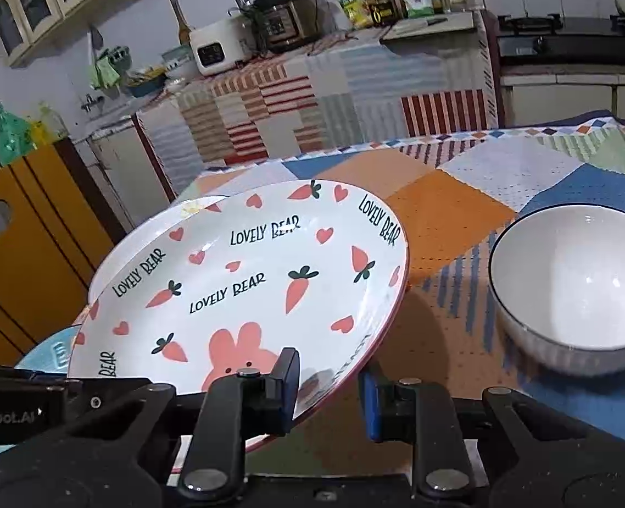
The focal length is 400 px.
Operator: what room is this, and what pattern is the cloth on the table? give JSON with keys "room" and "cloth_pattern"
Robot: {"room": "kitchen", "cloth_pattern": "patchwork"}
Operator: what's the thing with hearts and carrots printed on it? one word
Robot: plate
Operator: Work out how far the spot at (7,246) is from the camera's viewpoint. Use metres. Digits only.
Robot: 0.537
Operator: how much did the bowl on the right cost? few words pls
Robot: Can't tell from the photo
